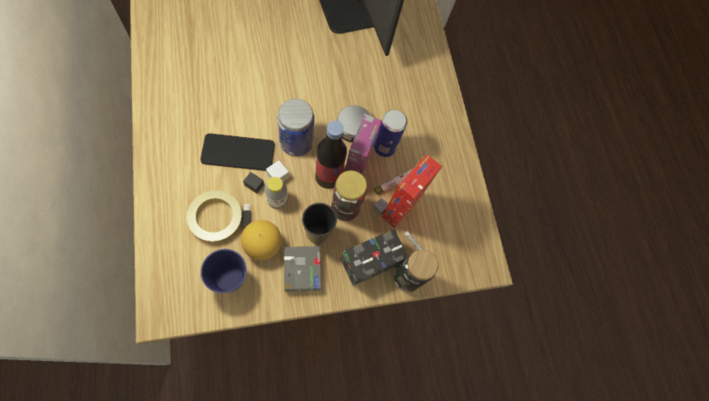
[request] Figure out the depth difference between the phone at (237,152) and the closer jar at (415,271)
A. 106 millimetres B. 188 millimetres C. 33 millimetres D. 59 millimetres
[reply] B. 188 millimetres
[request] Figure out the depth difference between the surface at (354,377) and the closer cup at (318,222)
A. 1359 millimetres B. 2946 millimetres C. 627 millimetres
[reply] C. 627 millimetres
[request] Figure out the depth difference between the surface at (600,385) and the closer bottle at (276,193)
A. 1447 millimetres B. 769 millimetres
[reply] B. 769 millimetres
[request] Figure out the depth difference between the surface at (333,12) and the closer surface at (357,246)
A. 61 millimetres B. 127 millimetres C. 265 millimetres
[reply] C. 265 millimetres
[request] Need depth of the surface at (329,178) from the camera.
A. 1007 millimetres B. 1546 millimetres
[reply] A. 1007 millimetres
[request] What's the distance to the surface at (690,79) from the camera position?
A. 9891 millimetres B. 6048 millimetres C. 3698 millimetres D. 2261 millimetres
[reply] D. 2261 millimetres
